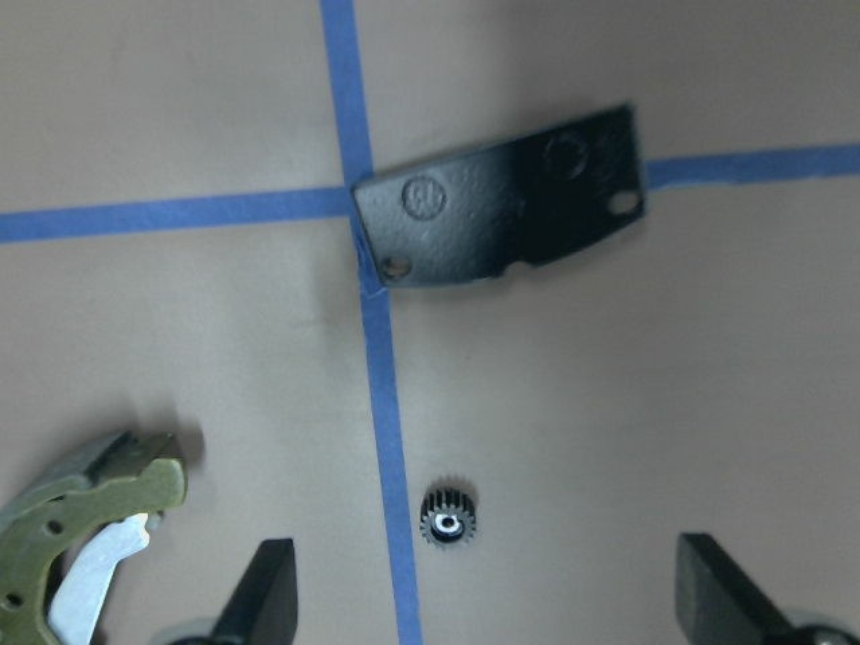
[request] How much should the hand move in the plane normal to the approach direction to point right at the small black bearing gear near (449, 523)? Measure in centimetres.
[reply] 0.6 centimetres to the left / 3.4 centimetres down.
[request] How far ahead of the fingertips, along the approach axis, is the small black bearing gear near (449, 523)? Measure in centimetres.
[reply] 9.3 centimetres.
